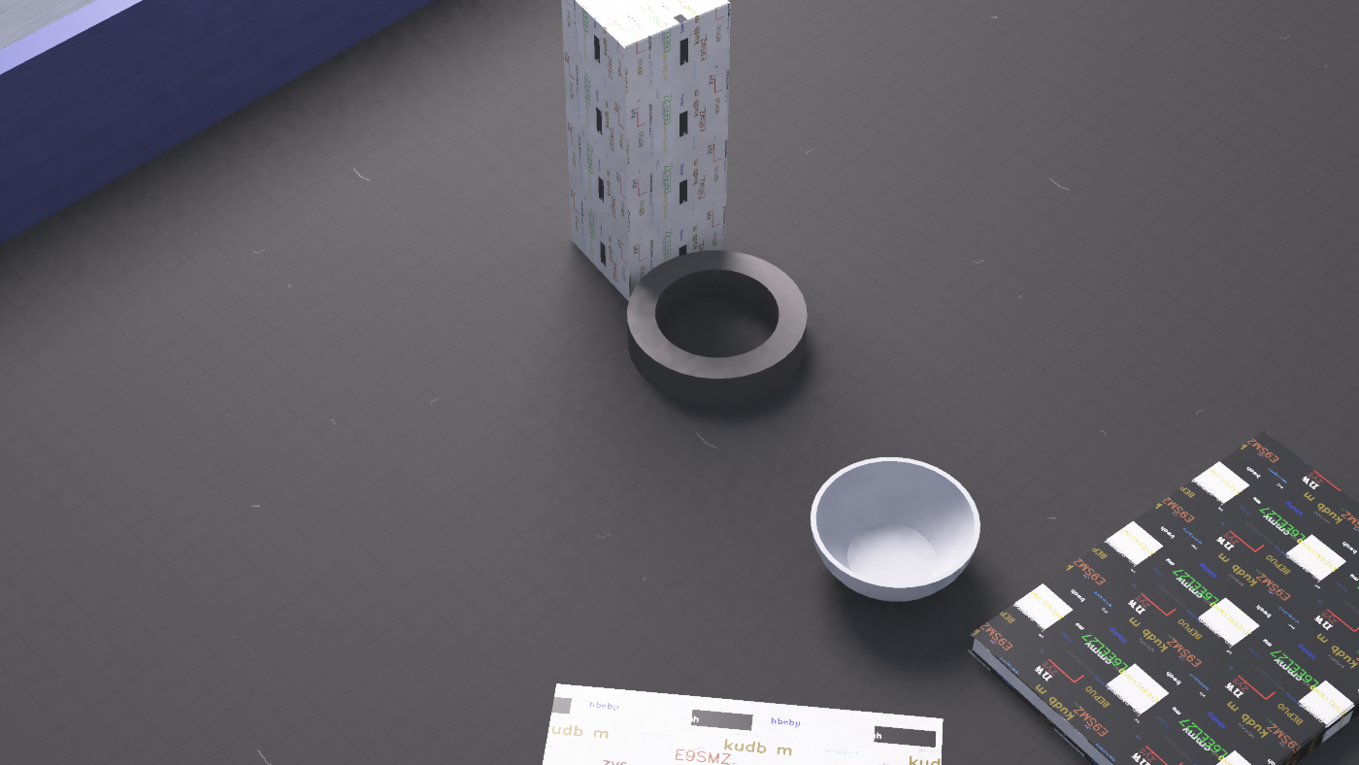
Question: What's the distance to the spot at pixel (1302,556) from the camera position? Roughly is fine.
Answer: approximately 135 cm

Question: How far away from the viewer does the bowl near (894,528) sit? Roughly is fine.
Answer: approximately 138 cm

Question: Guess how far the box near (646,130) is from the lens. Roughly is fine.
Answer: approximately 141 cm

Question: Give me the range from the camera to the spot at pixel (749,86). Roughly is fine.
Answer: approximately 165 cm

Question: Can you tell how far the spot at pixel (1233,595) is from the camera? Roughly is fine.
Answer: approximately 133 cm

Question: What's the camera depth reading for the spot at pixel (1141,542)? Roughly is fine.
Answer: approximately 136 cm

